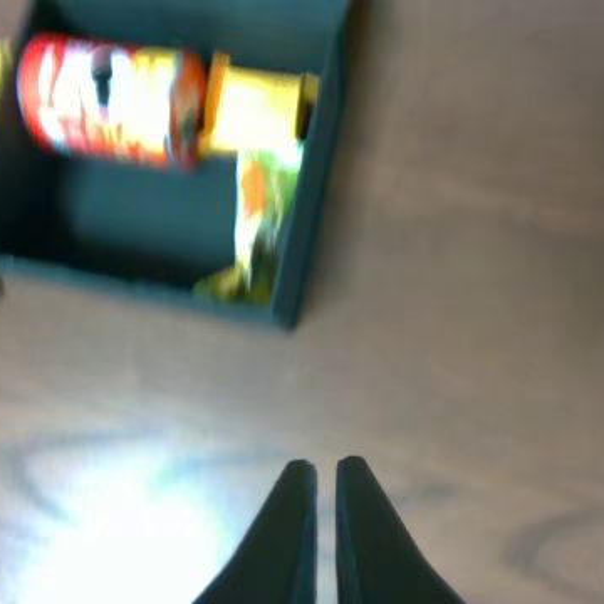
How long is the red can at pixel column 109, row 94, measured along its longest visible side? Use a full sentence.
The longest measurement of the red can at pixel column 109, row 94 is around 11.1 cm.

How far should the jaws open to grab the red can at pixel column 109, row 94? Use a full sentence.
The span of the red can at pixel column 109, row 94 from edge to edge is 6.9 cm.

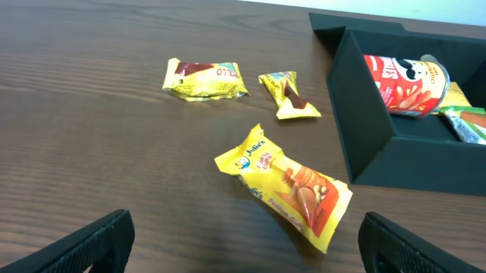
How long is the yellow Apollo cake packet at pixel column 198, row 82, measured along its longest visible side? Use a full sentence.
The longest measurement of the yellow Apollo cake packet at pixel column 198, row 82 is around 9.8 cm.

